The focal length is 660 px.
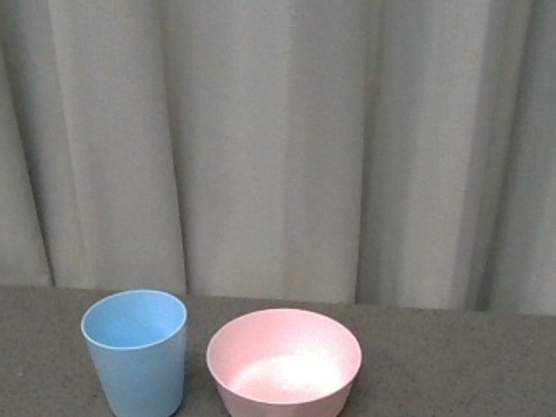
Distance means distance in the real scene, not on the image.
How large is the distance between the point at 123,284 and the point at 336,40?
321 mm

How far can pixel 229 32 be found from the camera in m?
0.560

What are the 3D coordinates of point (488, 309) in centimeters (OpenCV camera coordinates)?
(22.3, 10.8, 69.4)

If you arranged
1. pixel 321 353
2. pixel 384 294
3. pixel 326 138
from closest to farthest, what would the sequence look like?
pixel 321 353
pixel 326 138
pixel 384 294

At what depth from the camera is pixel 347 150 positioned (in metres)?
0.600

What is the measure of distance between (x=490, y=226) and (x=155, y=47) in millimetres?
356

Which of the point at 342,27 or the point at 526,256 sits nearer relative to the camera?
the point at 342,27

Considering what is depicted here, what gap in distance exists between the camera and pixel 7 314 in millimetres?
641

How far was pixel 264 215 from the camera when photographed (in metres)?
0.625

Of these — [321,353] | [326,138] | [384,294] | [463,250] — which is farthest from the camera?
[384,294]

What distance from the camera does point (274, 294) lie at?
2.193 ft

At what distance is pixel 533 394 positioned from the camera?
53.0 centimetres

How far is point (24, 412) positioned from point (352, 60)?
39.2cm

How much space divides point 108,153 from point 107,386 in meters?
0.219

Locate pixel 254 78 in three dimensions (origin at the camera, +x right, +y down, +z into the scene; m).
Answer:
(-0.020, -0.106, 0.568)

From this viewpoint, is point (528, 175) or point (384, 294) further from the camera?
point (384, 294)

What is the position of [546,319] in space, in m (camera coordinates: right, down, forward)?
(0.262, 0.108, 0.637)

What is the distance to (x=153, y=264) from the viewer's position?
662mm

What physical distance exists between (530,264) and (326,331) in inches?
9.08

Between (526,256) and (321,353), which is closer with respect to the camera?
(321,353)

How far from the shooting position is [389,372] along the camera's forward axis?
55.6 cm

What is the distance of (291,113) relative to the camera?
56.8 centimetres

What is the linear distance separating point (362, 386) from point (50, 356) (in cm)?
27.7
